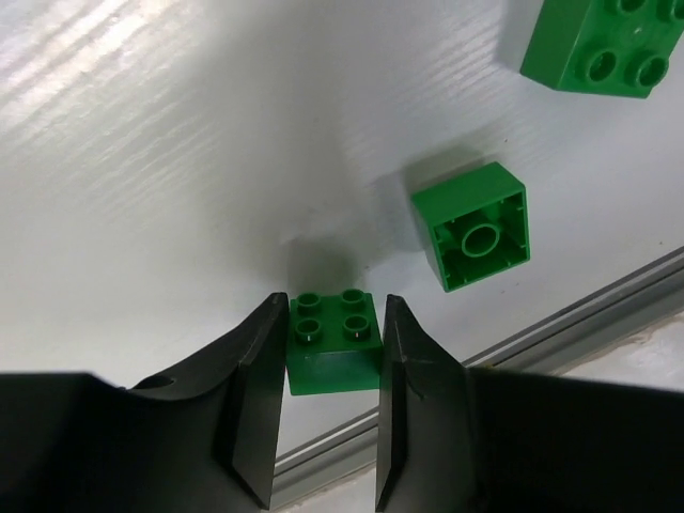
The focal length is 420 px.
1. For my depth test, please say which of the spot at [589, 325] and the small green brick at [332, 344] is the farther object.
The spot at [589, 325].
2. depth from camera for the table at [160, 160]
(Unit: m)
0.122 m.
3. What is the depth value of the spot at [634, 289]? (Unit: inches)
8.0 in.
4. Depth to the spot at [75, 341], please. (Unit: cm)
15.7 cm.
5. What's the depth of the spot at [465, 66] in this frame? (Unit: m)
0.123 m.
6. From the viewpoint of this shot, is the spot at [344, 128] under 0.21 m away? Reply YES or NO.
YES.
